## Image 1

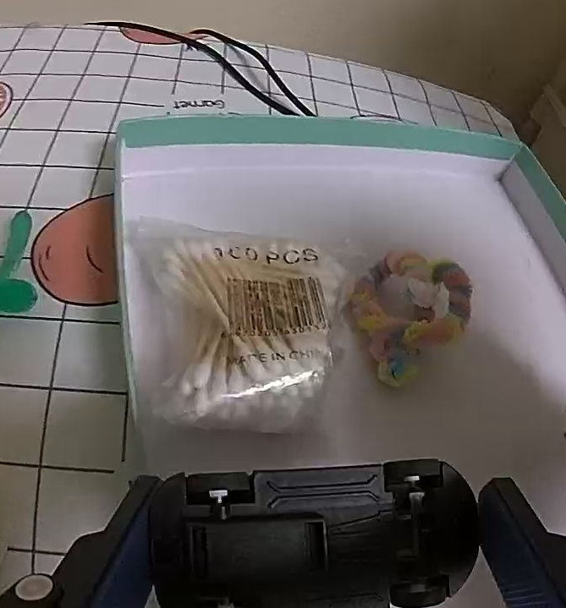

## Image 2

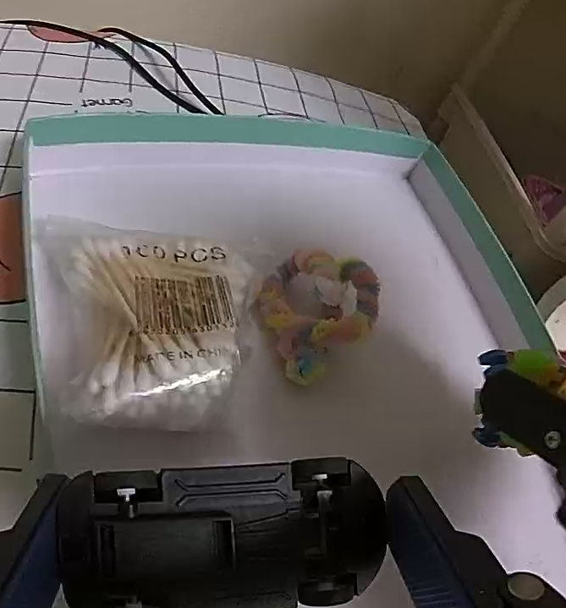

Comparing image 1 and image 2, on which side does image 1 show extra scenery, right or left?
left

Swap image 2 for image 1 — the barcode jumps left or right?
right

